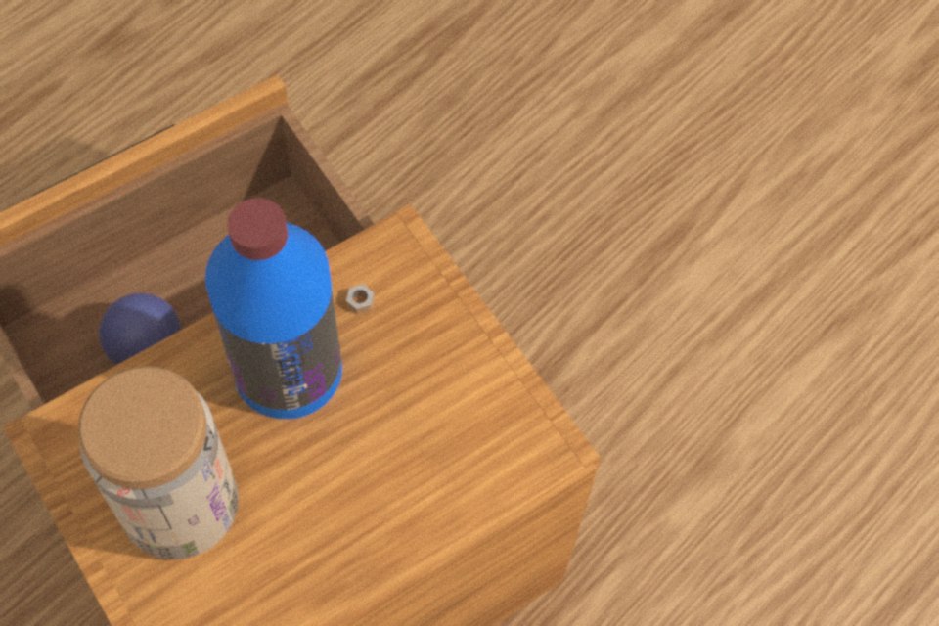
The distance between the camera and the ball at <136, 326> comes out to 37 inches.
The distance from the camera to the jar at <158, 462> is 28 inches.
Measured from the camera, the farther of the nut at <360, 306> and the bottle at <275, 312> is the nut.
Of the point at <845, 277> and the point at <16, 308>, the one in front from the camera's view is the point at <16, 308>.
The range from the camera to the point at <206, 593> is 32 inches.
Along the camera's viewing axis, the point at <108, 31> is 51 inches out.
The point at <203, 132> sits 38 inches from the camera.
